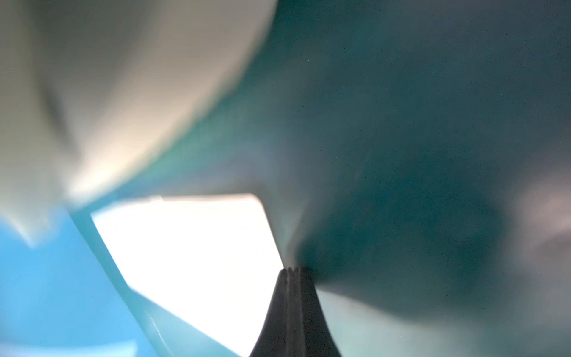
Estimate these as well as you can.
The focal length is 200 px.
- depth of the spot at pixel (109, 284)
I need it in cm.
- About 45.5 centimetres.
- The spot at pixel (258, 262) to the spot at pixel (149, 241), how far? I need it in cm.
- About 14.2 centimetres.
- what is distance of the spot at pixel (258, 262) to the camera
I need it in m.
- About 0.114 metres.
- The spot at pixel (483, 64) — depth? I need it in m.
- About 0.045 metres.
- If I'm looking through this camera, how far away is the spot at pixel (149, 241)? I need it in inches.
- About 7.6 inches.
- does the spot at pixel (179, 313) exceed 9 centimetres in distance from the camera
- Yes.
